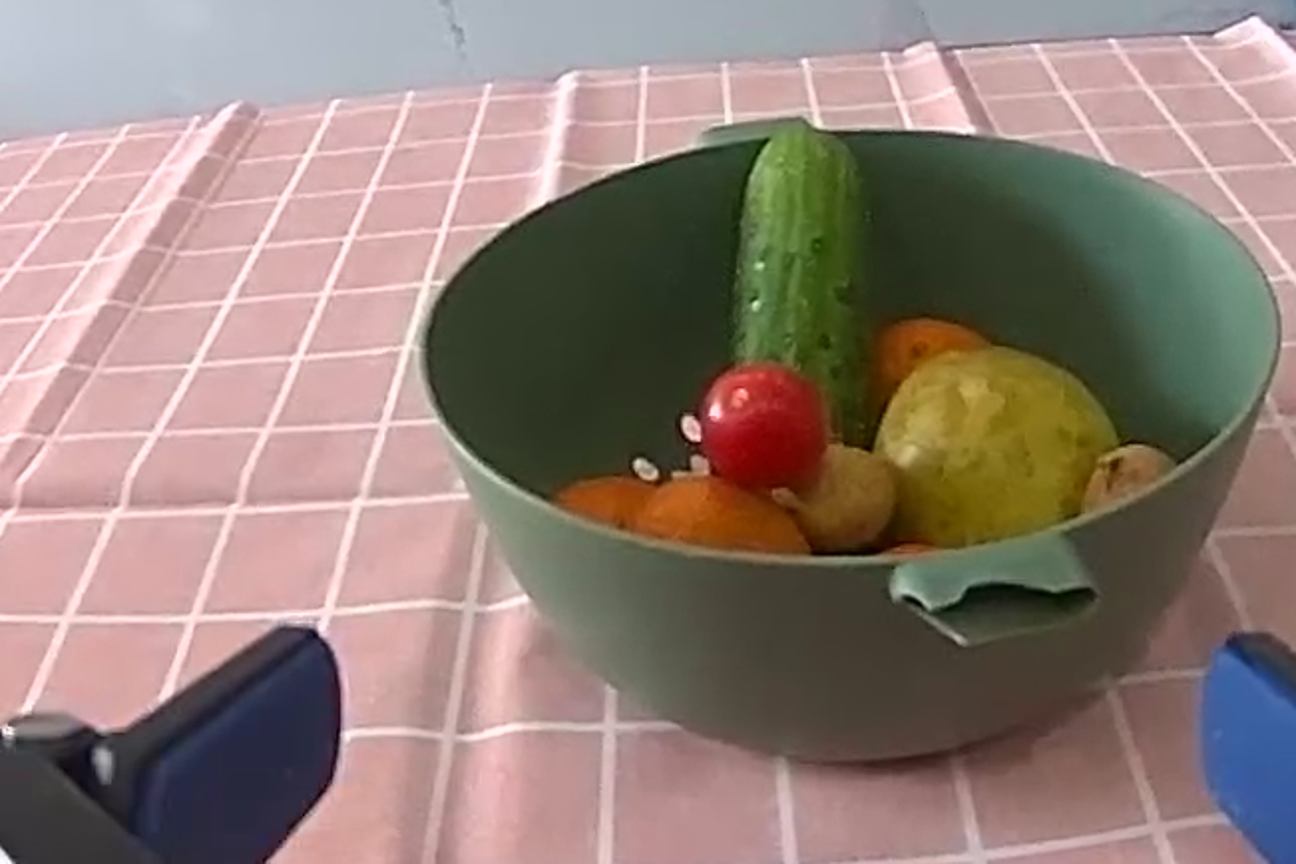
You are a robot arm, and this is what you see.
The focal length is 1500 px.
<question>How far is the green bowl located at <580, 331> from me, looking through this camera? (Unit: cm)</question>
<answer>The depth is 40.0 cm.</answer>
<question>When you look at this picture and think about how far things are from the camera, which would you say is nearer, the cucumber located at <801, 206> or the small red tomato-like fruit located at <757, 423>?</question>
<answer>I'd say the small red tomato-like fruit.</answer>
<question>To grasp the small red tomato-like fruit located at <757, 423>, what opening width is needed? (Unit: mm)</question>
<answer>27 mm or so.</answer>
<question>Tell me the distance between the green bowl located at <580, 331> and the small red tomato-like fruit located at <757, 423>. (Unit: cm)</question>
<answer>Roughly 10.6 cm.</answer>
